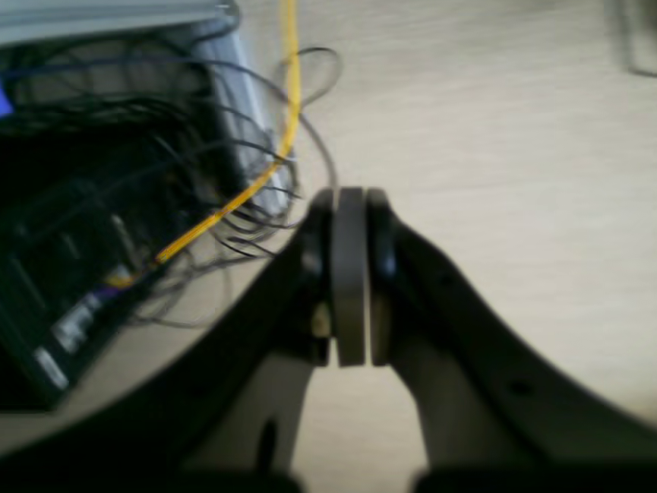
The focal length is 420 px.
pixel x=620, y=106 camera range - 672 mm
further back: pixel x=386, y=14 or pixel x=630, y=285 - Pixel x=630, y=285
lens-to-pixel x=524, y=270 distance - 863 mm
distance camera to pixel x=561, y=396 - 55 mm
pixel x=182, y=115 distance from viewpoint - 747 mm
